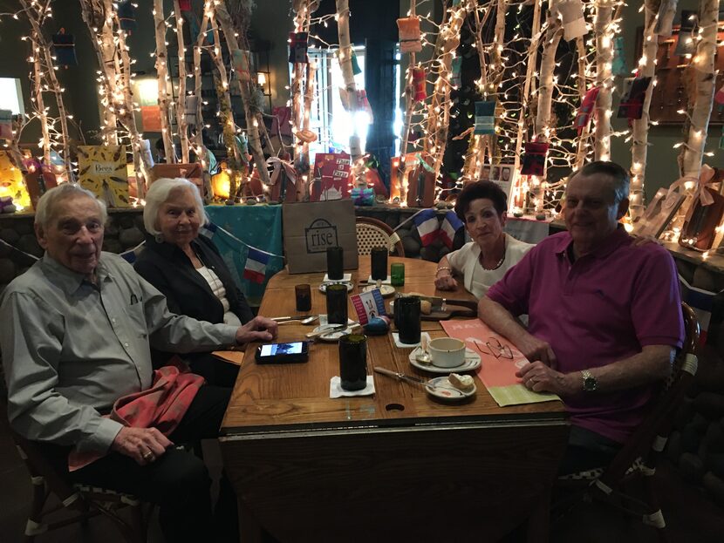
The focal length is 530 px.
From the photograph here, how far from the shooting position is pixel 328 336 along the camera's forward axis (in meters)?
1.62

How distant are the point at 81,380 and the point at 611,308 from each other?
1526 millimetres

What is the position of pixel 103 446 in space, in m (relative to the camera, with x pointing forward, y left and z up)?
(1.38, 0.68, -0.46)

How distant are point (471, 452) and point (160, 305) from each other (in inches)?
45.9

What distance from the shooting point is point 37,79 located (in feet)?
12.1

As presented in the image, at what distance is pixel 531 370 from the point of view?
1.33 m

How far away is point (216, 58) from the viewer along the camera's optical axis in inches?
134

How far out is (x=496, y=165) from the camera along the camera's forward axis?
3.09 m

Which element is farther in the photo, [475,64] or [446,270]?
[475,64]

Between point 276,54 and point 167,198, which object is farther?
point 276,54

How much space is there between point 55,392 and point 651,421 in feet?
5.24

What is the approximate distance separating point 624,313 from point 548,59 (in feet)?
6.09

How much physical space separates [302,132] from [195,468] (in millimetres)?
2349

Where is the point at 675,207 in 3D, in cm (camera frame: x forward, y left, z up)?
(224, -134, 27)

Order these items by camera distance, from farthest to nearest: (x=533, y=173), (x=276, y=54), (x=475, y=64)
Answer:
1. (x=276, y=54)
2. (x=475, y=64)
3. (x=533, y=173)

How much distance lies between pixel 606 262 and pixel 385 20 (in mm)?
4925

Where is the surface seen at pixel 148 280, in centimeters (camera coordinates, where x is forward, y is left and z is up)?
(196, 79, -3)

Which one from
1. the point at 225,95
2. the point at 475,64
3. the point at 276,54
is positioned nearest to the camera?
the point at 225,95

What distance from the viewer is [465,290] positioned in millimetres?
2148

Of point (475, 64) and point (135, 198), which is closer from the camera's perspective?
point (135, 198)

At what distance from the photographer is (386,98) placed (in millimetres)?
5918

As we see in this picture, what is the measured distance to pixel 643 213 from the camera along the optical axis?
8.20 feet

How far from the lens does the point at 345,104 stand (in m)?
3.25
